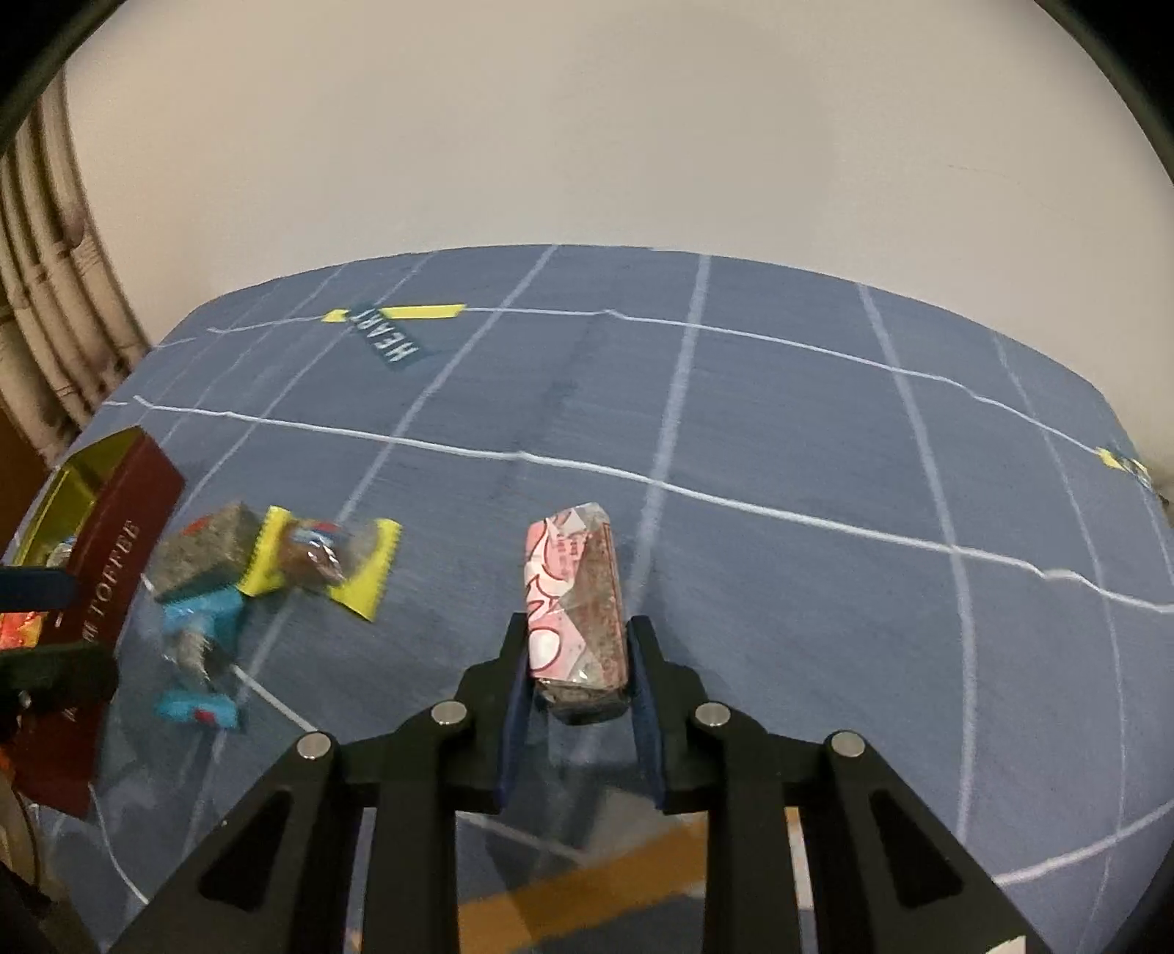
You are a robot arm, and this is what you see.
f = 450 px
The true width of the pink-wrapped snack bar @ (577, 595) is 23mm.
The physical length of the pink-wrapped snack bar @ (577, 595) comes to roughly 53mm.
